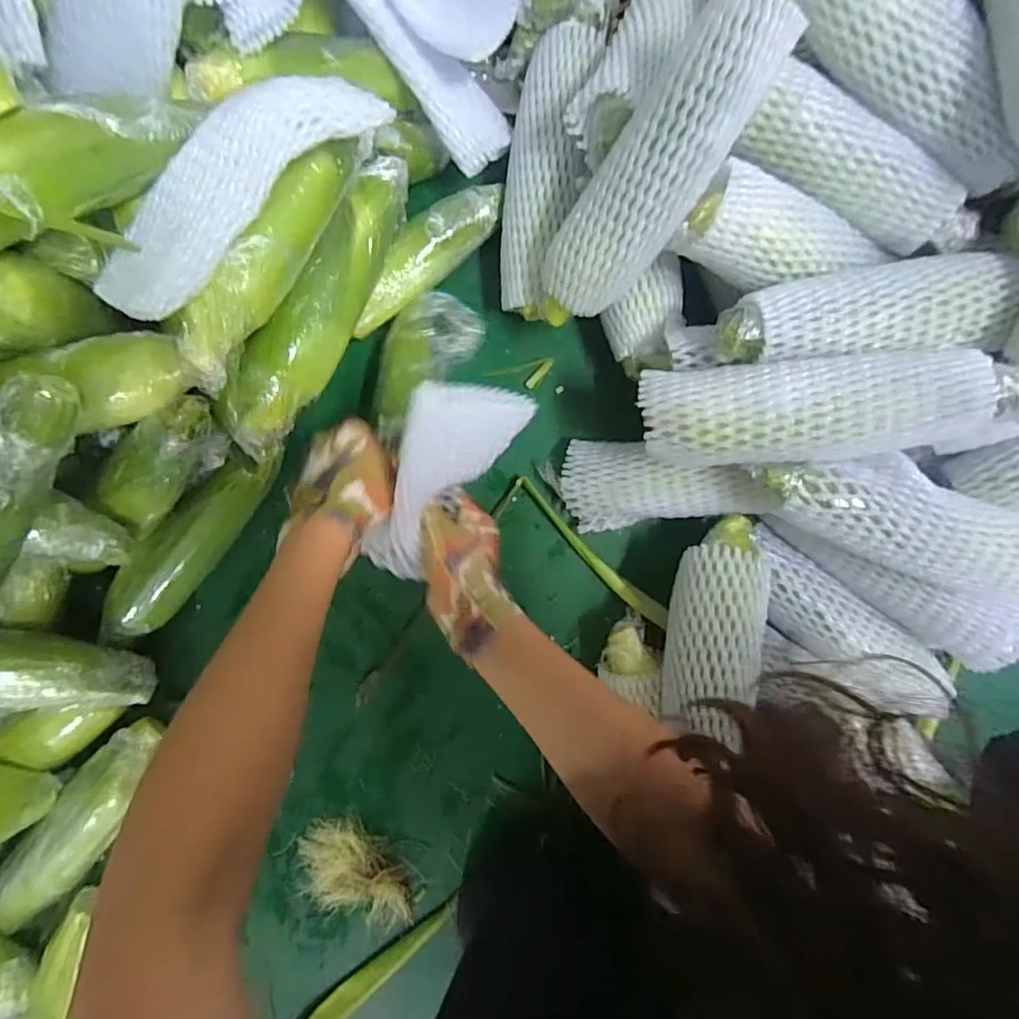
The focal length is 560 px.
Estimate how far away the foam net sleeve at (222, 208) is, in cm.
33.6
